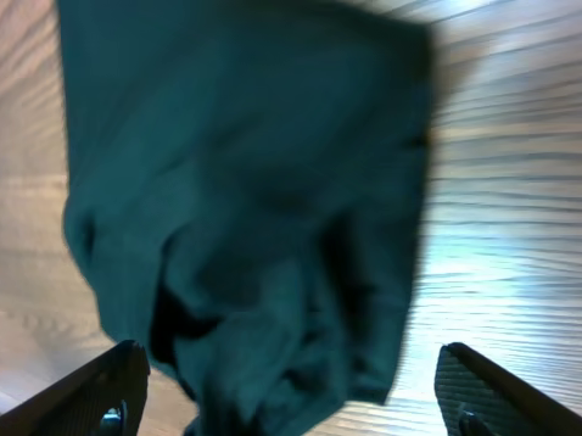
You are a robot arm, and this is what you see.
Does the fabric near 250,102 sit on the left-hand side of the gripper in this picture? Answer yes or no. Yes.
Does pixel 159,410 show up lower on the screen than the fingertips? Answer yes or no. Yes.
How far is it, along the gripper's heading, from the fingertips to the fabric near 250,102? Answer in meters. 0.127 meters.
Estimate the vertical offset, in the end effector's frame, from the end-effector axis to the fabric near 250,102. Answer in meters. Up 0.042 meters.
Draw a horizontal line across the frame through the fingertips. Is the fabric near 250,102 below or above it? Above.
